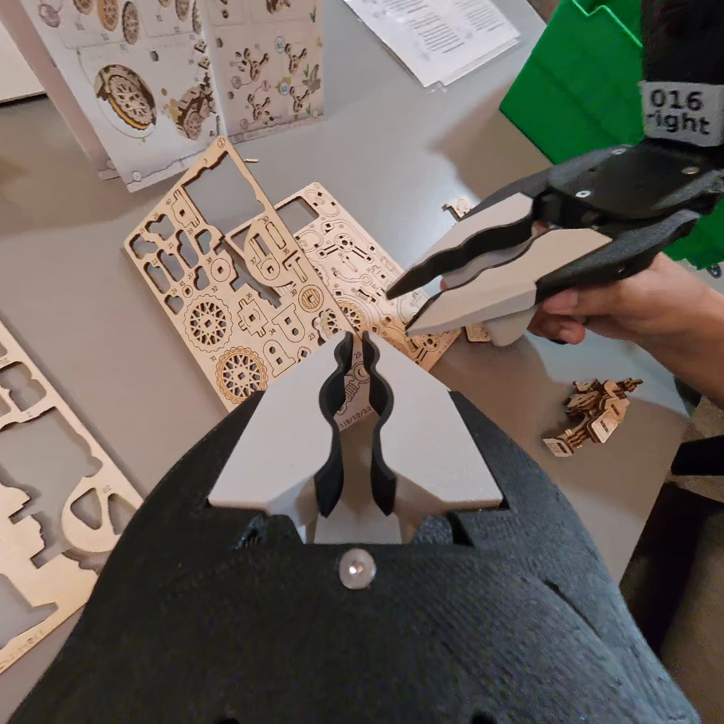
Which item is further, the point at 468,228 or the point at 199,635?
the point at 468,228

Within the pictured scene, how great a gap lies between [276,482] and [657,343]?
29.6 cm

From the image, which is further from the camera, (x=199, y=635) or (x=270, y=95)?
(x=270, y=95)

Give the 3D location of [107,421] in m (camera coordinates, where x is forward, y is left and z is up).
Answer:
(0.160, 0.134, -0.031)

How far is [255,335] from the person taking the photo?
0.16 metres

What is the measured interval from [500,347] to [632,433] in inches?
6.00

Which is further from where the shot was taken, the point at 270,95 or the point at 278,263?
the point at 270,95

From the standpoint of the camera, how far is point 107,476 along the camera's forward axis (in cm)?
15.2

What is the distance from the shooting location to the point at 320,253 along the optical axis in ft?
0.73

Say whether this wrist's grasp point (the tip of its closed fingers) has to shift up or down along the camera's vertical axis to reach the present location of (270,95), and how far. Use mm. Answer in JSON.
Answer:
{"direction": "up", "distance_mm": 180}

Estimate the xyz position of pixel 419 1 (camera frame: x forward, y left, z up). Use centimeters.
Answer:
(34.7, -6.6, 41.2)

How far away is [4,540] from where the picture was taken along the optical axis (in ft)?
0.44

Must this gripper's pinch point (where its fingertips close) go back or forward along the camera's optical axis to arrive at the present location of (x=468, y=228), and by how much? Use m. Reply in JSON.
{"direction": "forward", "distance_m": 0.030}

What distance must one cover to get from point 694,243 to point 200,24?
1.525 ft

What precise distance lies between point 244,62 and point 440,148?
0.18m

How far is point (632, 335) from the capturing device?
0.735 ft

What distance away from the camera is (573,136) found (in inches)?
12.48

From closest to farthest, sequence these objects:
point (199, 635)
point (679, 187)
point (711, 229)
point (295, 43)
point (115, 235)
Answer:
point (199, 635) < point (679, 187) < point (115, 235) < point (295, 43) < point (711, 229)

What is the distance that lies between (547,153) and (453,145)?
126 millimetres

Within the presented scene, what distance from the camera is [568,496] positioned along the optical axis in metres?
0.24

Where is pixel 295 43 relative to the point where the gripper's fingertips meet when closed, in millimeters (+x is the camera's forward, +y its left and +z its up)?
(57, 46, 205)

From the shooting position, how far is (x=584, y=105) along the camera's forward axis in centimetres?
29.4

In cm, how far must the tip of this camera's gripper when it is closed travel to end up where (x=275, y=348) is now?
4.8

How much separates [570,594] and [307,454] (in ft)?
0.18

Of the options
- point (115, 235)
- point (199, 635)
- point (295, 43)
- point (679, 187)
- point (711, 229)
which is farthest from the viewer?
point (711, 229)

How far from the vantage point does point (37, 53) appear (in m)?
0.14

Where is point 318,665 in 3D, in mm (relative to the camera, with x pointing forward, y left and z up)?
(41, 6, -41)
